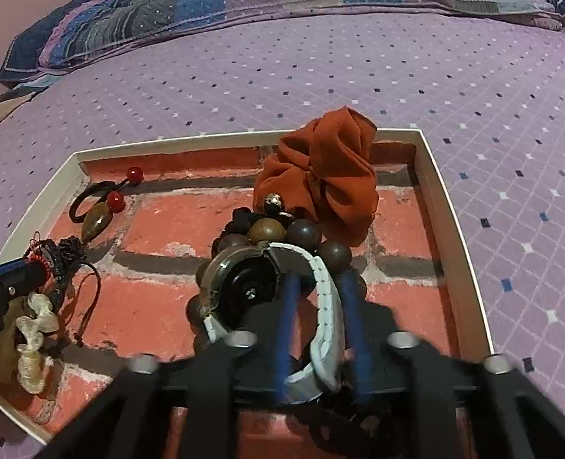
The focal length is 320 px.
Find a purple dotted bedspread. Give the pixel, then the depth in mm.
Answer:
(547, 122), 245 mm

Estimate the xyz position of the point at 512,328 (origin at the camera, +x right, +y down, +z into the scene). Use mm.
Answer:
(122, 58, 132)

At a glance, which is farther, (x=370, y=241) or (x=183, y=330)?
(x=370, y=241)

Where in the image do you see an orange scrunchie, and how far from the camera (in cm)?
(325,173), 17.9 cm

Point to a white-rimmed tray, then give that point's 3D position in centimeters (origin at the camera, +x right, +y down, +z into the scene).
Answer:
(440, 204), at (9.4, -1.4, 17.3)

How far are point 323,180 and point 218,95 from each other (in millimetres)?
256

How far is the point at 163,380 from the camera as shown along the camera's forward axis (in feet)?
0.234

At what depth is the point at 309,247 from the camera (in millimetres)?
166

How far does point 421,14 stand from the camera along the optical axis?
636 mm

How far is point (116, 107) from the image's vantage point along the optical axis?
0.426 metres

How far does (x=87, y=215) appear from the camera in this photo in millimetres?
232

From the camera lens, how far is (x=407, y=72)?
35.5 cm

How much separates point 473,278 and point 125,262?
21.6cm

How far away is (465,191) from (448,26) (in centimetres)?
59.1

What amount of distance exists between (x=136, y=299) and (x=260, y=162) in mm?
140

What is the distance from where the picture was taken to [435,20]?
585 mm

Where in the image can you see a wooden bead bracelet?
[304,233]

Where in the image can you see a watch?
[243, 286]

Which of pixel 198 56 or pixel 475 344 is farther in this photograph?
pixel 198 56

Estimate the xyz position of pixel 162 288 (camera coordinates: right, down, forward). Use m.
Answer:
(-0.076, 0.038, 0.188)

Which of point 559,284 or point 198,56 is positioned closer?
point 559,284

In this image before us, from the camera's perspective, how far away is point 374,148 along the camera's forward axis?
227 mm
